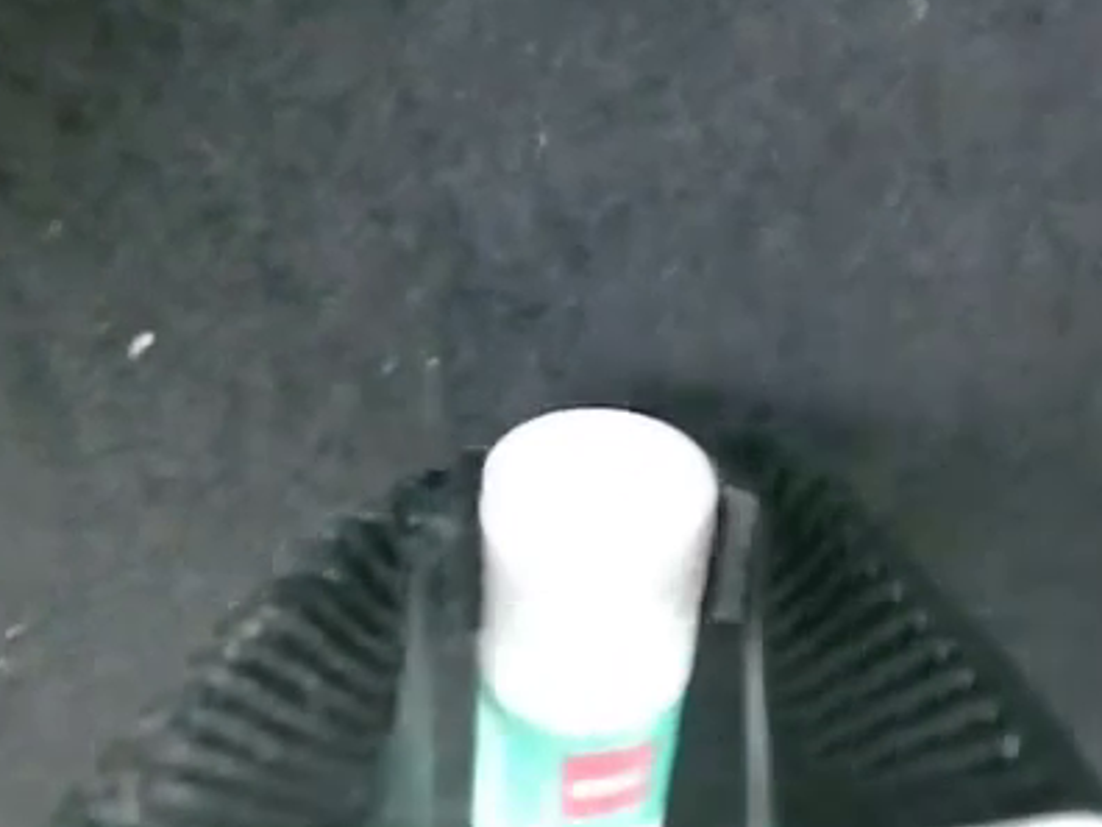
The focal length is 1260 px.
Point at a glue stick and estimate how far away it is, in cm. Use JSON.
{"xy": [596, 494], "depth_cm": 11.8}
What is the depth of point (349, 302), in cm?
13.2
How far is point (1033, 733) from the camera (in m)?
0.092
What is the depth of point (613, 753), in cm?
12.5
